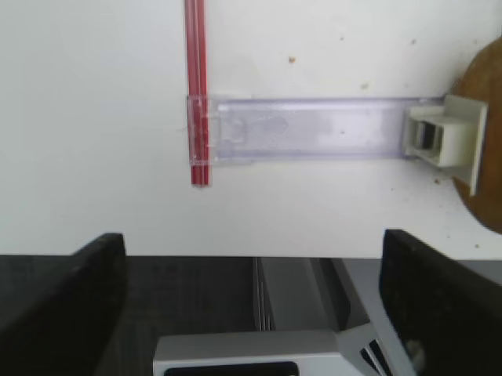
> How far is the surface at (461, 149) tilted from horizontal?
21 deg
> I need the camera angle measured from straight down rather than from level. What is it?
20 deg
